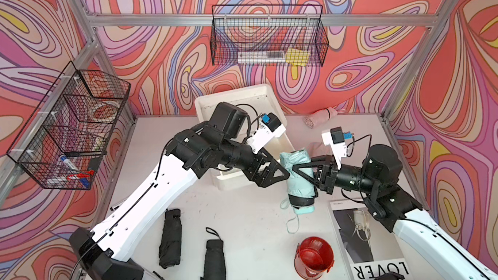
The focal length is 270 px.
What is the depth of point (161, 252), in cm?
81.4
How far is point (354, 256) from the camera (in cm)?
79.7
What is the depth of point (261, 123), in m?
0.593
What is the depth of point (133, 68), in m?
1.072
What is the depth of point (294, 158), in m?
0.641
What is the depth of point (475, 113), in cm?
77.7
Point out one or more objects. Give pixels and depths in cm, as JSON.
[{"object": "red metal bucket", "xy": [314, 256], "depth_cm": 82.1}]
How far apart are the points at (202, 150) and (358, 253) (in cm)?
62.4
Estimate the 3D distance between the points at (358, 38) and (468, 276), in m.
0.823
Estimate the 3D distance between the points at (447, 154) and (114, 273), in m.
1.013
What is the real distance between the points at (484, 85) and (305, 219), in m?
0.651
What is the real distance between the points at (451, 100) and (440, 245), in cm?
60.4
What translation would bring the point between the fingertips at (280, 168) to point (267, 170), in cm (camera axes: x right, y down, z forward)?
-3.8, -0.5, -9.0
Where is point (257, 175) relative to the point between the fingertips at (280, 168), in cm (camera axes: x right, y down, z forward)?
-5.9, 0.7, -8.2
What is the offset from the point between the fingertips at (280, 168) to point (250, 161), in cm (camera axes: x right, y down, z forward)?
-7.3, -2.4, -7.5
